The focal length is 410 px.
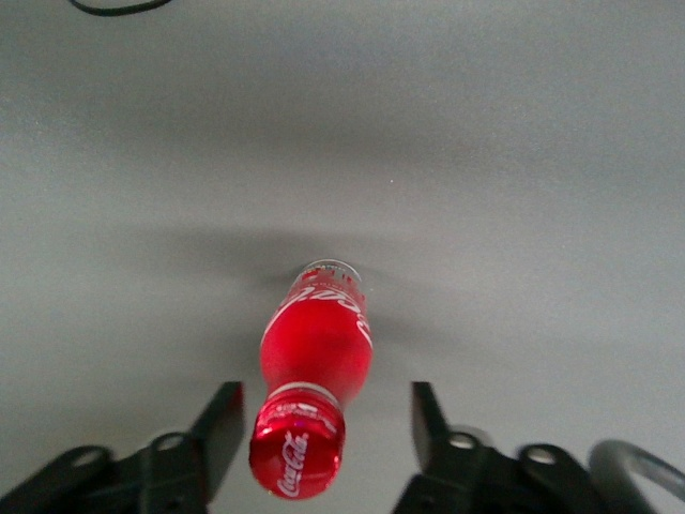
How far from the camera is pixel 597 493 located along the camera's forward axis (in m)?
0.08

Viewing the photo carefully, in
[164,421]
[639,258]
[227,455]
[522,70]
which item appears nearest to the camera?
[227,455]

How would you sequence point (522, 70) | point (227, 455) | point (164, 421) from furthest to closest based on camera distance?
point (164, 421)
point (522, 70)
point (227, 455)

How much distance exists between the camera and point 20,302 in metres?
0.29

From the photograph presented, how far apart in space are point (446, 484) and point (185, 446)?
6.5 cm

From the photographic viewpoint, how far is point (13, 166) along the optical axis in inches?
10.81

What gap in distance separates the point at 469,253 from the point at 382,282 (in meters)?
0.06

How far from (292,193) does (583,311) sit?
22.1 cm

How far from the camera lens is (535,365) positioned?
298 millimetres

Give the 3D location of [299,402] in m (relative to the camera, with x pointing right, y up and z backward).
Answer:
(-0.013, -0.040, -0.114)

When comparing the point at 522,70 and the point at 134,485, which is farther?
the point at 522,70

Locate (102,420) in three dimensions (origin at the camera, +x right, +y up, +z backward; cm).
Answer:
(-18.3, -12.1, -30.5)

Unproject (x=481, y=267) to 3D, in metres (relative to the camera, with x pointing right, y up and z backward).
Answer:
(0.093, -0.007, -0.286)

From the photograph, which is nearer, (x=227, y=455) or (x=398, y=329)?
(x=227, y=455)

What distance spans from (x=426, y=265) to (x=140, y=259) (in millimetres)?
198

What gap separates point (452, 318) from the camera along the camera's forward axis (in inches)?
11.49

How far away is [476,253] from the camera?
0.28 m

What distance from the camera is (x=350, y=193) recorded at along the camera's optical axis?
278mm

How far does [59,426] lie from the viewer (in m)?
0.31

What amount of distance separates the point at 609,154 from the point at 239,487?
35.8 centimetres

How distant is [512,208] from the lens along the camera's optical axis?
27.9 cm

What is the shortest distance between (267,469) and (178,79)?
24.9cm

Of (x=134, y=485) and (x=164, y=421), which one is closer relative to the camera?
(x=134, y=485)
